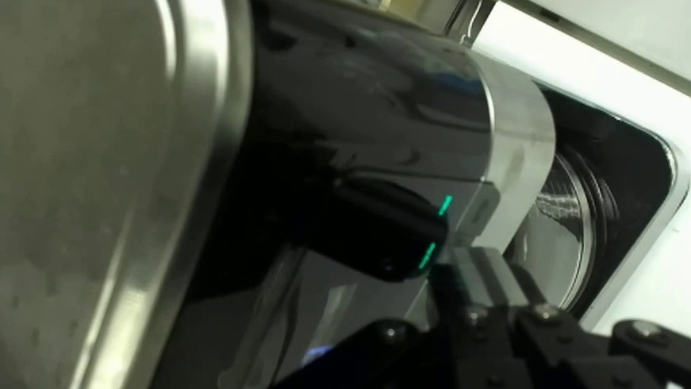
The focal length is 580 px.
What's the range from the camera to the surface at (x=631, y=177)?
The depth of the surface at (x=631, y=177) is 328 mm.
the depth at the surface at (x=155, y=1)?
The camera sees the surface at (x=155, y=1) at a depth of 96 mm.
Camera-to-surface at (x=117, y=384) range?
From where the picture was taken, the surface at (x=117, y=384) is about 109 mm away.
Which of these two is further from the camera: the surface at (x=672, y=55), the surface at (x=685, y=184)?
When the surface at (x=672, y=55) and the surface at (x=685, y=184) are compared by camera distance, the farther is the surface at (x=672, y=55).
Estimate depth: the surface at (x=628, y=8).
The picture puts the surface at (x=628, y=8) at a depth of 484 mm.
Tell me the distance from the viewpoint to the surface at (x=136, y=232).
In camera coordinates, the surface at (x=136, y=232) has a depth of 100 mm.
